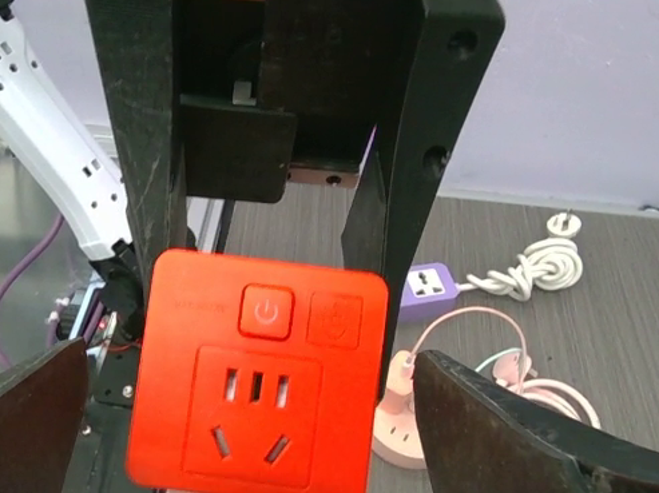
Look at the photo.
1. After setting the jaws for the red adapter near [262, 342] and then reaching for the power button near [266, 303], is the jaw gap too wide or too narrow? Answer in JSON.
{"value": "too wide"}
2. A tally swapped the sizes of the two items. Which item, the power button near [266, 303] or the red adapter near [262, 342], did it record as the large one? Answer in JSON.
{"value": "the power button"}
